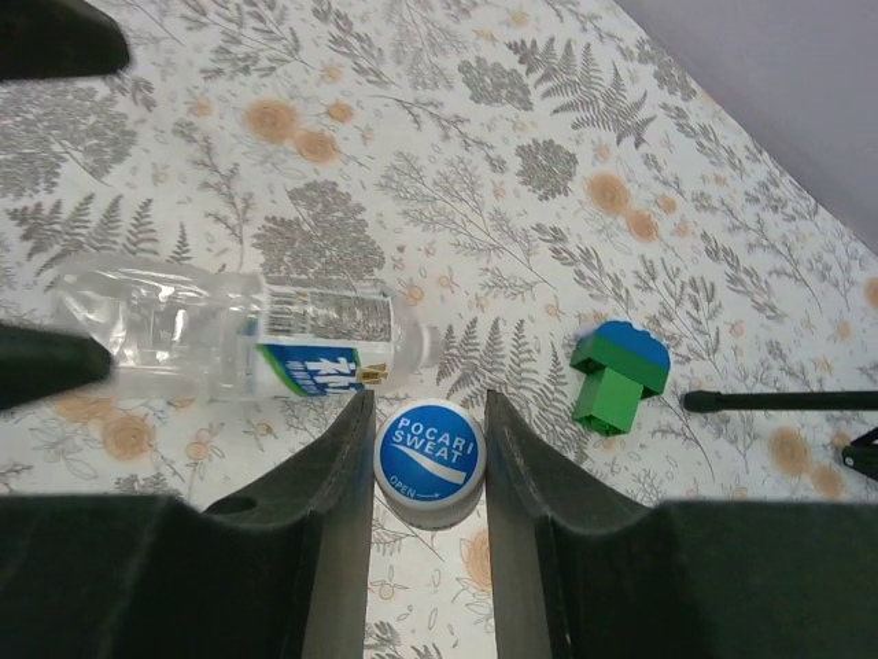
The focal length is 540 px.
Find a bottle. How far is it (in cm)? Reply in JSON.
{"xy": [254, 357], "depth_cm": 26.7}
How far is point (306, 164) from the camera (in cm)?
41.7
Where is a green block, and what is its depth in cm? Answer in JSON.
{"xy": [608, 401], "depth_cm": 38.1}
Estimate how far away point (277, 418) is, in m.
0.36
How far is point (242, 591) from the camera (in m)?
0.03
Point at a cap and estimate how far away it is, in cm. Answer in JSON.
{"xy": [431, 456], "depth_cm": 11.2}
